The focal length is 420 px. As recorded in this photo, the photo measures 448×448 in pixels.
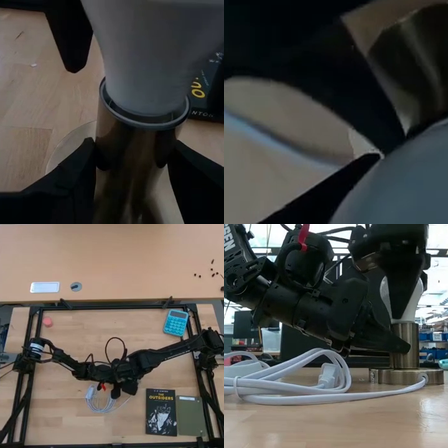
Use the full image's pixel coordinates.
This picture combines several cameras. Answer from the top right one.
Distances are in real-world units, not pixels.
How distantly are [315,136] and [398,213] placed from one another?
14.2 centimetres

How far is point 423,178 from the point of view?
0.062 meters

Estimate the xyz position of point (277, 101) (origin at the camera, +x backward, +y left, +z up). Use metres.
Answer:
(-0.203, 0.025, 0.005)

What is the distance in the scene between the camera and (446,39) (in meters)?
0.167

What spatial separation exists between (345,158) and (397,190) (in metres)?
0.138

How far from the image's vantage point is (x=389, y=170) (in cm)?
6.8

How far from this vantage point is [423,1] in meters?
0.173

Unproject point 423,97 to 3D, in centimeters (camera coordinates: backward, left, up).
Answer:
(-17.7, -3.8, 0.6)

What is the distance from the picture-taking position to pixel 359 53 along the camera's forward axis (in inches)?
5.39

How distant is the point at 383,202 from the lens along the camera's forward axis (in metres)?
0.064

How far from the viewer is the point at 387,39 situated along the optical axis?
0.179 metres

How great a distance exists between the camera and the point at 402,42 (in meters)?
0.176

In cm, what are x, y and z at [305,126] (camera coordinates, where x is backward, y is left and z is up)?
(-20.2, 1.3, -0.6)

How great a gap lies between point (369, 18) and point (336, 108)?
71 mm

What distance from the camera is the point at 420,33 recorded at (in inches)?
6.77

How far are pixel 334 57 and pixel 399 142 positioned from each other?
3.7cm
